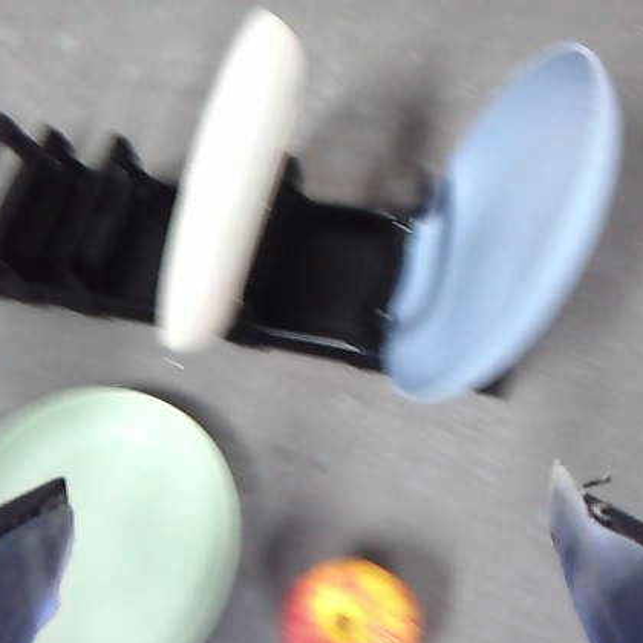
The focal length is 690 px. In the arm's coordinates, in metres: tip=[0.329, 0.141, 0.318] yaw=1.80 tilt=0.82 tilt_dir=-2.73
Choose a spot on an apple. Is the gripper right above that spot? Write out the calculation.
Apple: at (352, 616)
Spot straight below the gripper: (400, 615)
Offset right in the image: about -0.025 m
Offset up in the image: about 0.000 m
Image right, in the arm's axes = (cos(yaw), sin(yaw)) = (cos(1.80), sin(1.80)) = (-0.227, 0.974)
Image up, in the arm's axes = (-sin(yaw), cos(yaw)) = (-0.974, -0.227)
Move = offset right * image right + offset up * image up = -0.025 * (-0.227, 0.974) + 0.000 * (-0.974, -0.227) = (0.006, -0.024) m
New position = tip + move = (0.329, 0.141) + (0.006, -0.024) = (0.335, 0.117) m
Length of the move = sqrt(0.006^2 + (-0.024)^2) = 0.025 m
Lined up (within 0.02 m)? 0.025 >= 0.02, so no
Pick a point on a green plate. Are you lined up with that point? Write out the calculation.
Green plate: at (147, 580)
Spot straight below the gripper: (400, 615)
Offset right in the image: about -0.160 m
Offset up in the image: about 0.025 m
Image right, in the arm's axes = (cos(yaw), sin(yaw)) = (cos(1.80), sin(1.80)) = (-0.227, 0.974)
Image up, in the arm's axes = (-sin(yaw), cos(yaw)) = (-0.974, -0.227)
Move = offset right * image right + offset up * image up = -0.160 * (-0.227, 0.974) + 0.025 * (-0.974, -0.227) = (0.012, -0.162) m
New position = tip + move = (0.329, 0.141) + (0.012, -0.162) = (0.341, -0.021) m
Length of the move = sqrt(0.012^2 + (-0.162)^2) = 0.162 m
Lined up (within 0.02 m)? 0.162 >= 0.02, so no
